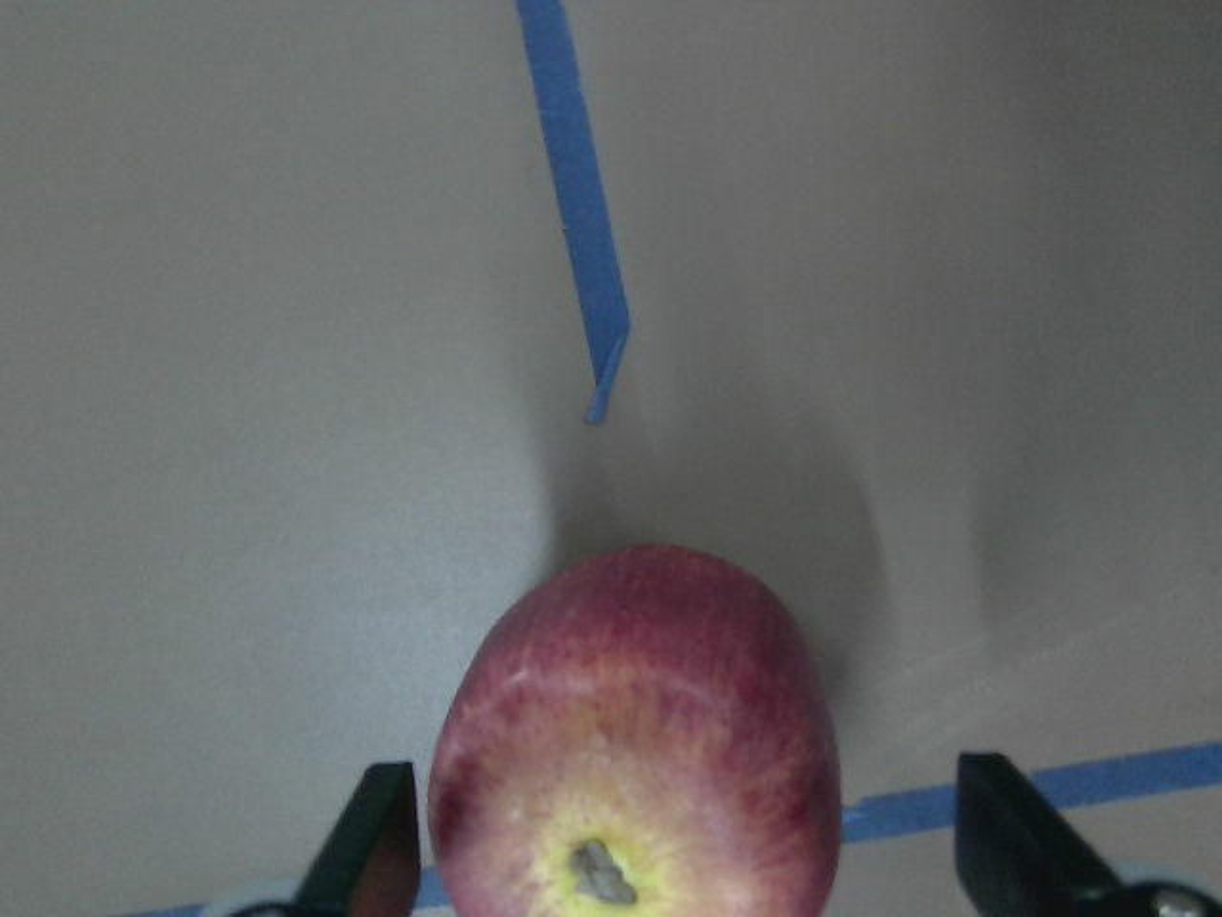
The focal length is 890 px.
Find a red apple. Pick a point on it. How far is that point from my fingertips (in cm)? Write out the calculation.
Where the fingertips would meet: pixel (680, 778), depth ≈ 16.0 cm
Red apple: pixel (634, 765), depth ≈ 13.3 cm
Forward = object depth − fingertip depth = 13.3 − 16.0 = -2.7 cm
Right of the fingertips ≈ -0.9 cm
Down from the fingertips ≈ -1.2 cm
Distance = √(forward² + right² + down²) = √((-2.7)² + (-0.9)² + (-1.2)²) = 3.1 cm
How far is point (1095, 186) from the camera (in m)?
0.176
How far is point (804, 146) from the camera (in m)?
0.180
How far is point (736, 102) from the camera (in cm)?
18.0
